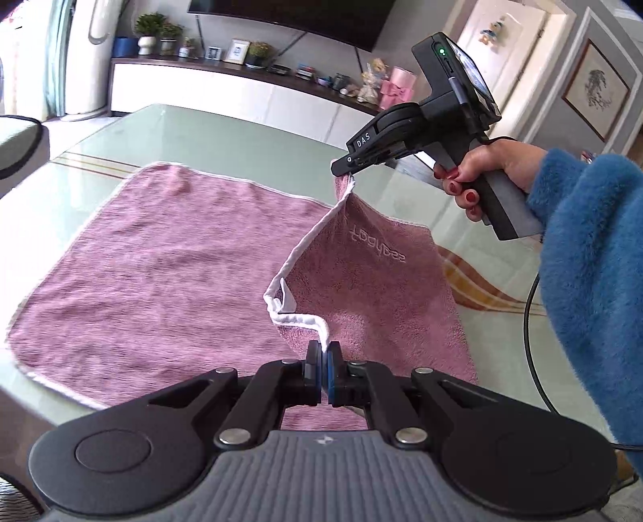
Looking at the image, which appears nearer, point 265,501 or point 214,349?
point 265,501

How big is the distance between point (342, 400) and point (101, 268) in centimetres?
26.2

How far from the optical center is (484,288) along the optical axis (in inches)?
17.60

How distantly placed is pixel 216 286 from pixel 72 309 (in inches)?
5.50

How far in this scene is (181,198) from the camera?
0.347m

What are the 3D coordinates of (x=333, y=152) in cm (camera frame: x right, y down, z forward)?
(1.7, -28.7, 63.6)

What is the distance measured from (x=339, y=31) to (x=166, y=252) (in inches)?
70.49

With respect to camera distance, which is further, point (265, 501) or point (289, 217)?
point (289, 217)

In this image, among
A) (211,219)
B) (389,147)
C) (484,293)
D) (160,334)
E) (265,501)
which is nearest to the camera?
(265,501)

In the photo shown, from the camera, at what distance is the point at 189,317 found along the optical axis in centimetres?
23.5

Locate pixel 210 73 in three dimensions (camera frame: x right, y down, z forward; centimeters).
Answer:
(-65.8, -118.4, 134.4)

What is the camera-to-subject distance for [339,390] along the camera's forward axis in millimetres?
100

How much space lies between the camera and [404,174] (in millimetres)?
705

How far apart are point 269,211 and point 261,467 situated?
362mm

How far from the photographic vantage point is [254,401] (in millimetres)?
77

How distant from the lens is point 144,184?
342 millimetres

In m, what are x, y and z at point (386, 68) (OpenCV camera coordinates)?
(0.368, -1.298, 1.493)

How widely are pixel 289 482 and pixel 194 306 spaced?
22.3cm

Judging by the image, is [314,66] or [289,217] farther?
[314,66]

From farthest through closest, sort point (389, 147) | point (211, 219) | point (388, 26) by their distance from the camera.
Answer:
1. point (388, 26)
2. point (211, 219)
3. point (389, 147)

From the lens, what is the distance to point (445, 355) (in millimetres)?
286

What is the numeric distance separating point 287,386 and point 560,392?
45.2cm

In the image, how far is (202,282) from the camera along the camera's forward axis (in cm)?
26.5
